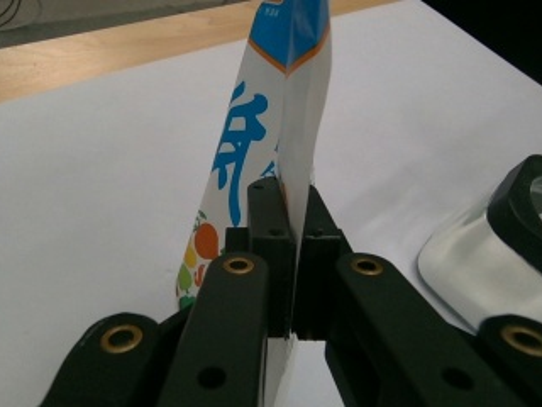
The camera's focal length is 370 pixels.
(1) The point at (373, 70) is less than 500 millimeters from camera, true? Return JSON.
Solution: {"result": true}
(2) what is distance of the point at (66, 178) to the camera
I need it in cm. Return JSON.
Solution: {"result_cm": 21.3}
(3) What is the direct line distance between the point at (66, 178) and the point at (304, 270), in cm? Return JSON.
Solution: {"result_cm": 18.6}
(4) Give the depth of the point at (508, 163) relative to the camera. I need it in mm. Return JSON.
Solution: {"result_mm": 366}
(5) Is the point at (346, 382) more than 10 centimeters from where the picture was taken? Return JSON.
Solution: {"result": false}
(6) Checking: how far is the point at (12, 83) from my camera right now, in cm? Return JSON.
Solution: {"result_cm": 26.3}
